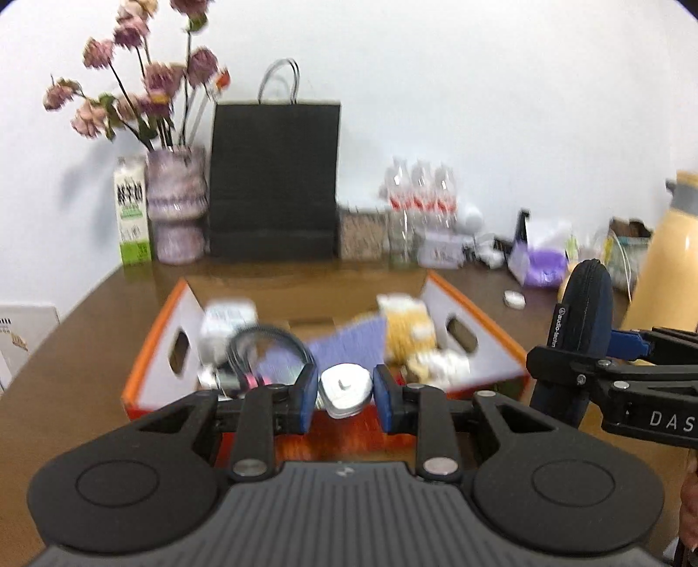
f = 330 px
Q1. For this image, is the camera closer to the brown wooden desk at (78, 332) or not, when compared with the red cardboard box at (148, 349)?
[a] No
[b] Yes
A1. [a]

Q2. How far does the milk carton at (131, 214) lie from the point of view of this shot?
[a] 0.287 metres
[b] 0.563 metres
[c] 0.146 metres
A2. [b]

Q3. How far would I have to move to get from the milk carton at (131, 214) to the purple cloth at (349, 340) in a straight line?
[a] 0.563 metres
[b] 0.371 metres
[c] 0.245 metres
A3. [a]

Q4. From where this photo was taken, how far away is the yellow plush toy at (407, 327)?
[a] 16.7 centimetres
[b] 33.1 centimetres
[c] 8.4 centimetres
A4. [b]

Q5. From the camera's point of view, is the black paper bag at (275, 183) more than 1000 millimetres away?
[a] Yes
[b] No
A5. [b]

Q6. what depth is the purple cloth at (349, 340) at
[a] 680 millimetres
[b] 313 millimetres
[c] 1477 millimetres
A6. [b]

